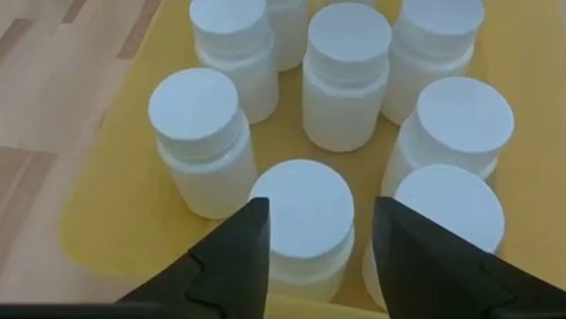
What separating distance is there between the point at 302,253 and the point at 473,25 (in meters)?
0.124

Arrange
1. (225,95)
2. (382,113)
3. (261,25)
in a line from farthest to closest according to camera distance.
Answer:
1. (382,113)
2. (261,25)
3. (225,95)

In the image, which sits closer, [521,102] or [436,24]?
[436,24]

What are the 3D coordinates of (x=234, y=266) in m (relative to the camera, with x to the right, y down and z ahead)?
(-0.008, 0.017, 0.071)

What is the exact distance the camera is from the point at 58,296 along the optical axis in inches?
8.22

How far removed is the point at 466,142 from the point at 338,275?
0.067 meters

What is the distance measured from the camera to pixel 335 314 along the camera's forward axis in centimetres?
14.5

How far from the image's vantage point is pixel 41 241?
0.222m

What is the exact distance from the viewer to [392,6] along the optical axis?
0.297 metres

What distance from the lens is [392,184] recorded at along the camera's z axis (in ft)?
0.675

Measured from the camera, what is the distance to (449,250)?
7.6 cm

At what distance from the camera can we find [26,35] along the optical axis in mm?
297

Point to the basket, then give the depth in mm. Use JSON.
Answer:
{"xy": [147, 164], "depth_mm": 197}

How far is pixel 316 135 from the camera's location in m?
0.233

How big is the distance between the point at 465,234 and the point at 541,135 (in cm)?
8.5

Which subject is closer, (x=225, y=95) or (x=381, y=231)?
(x=381, y=231)

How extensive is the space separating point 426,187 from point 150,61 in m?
0.129

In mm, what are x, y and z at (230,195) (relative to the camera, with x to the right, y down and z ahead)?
(-24, 16, 204)
